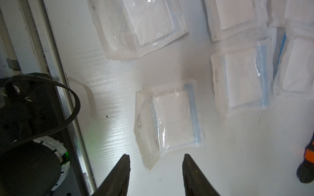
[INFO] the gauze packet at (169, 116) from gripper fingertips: 8 cm
